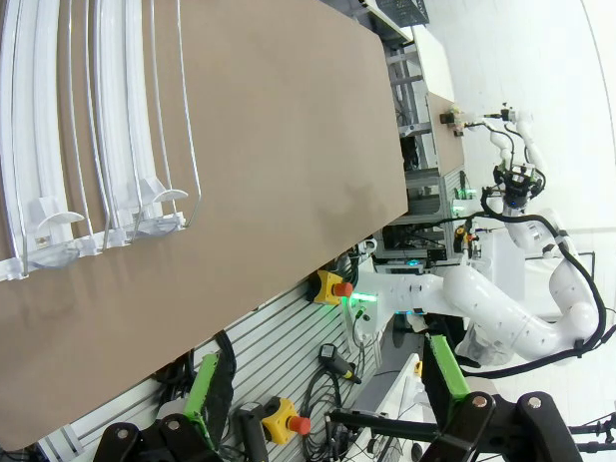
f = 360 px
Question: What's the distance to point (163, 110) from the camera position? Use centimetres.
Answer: Maybe 40.8 centimetres.

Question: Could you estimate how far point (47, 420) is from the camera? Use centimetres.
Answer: Maybe 25.5 centimetres.

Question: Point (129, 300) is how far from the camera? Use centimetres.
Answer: Approximately 36.1 centimetres.

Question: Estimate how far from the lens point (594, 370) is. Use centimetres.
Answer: Point (594, 370) sits about 252.0 centimetres away.

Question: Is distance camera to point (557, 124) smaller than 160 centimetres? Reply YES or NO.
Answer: NO.

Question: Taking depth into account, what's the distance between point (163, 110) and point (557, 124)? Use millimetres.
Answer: 4262 millimetres

